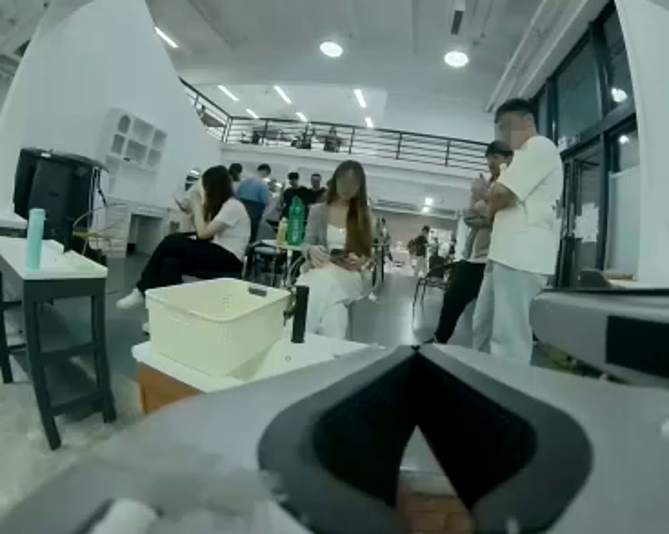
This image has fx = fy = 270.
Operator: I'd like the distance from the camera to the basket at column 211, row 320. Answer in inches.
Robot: 23.5 inches.
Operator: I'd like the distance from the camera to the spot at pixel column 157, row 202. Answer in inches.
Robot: 162.5 inches.
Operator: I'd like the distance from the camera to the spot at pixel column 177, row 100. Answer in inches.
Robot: 154.3 inches.
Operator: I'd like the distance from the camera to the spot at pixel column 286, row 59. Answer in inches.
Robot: 214.7 inches.
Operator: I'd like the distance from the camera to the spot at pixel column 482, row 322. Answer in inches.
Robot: 52.1 inches.
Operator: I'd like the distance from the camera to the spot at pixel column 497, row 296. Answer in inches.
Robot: 43.1 inches.
